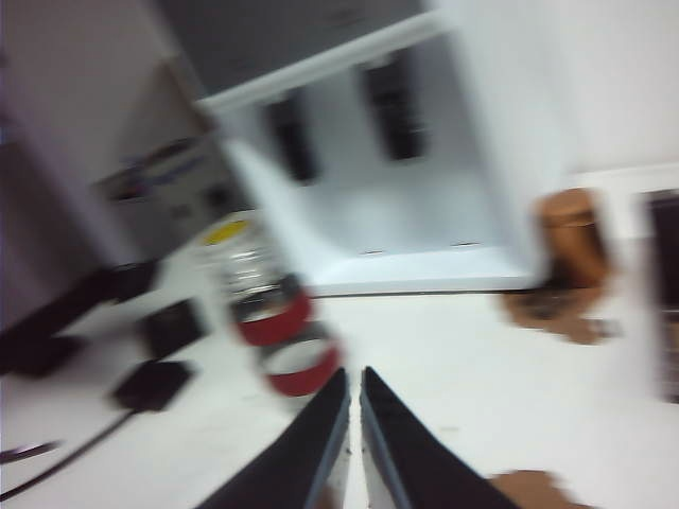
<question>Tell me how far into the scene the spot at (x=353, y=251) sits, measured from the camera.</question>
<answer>50.5cm</answer>
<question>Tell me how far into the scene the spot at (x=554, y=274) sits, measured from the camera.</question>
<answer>37.6cm</answer>
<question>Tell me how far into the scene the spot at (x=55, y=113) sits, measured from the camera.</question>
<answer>190.9cm</answer>
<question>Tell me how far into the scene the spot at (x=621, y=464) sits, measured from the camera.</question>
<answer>23.9cm</answer>
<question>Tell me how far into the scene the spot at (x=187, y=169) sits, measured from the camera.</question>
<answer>185.2cm</answer>
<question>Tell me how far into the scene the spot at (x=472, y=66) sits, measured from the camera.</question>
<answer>31.5cm</answer>
